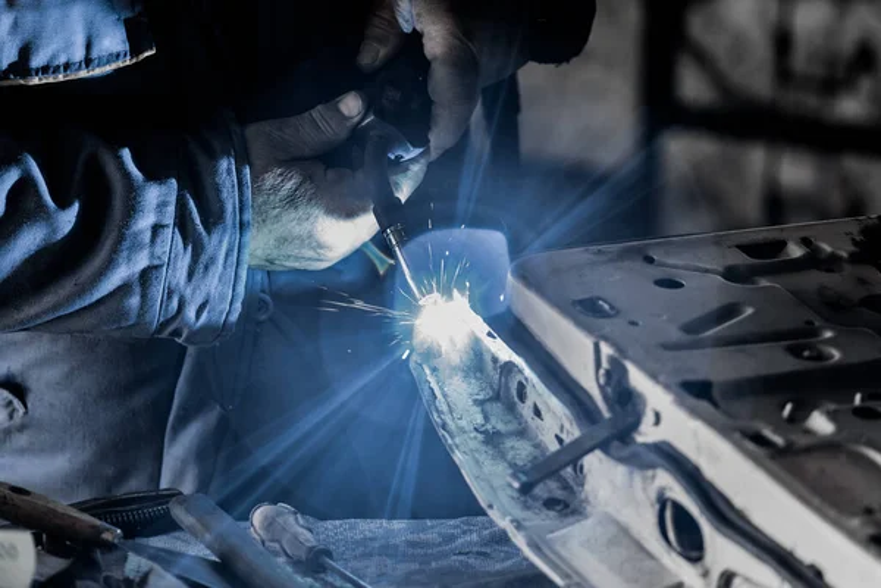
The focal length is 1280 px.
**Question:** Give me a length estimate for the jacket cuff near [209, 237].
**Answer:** 14.8 cm

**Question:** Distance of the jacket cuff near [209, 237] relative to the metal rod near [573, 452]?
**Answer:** 28.2 cm

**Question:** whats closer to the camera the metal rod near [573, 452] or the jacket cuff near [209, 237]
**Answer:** the metal rod

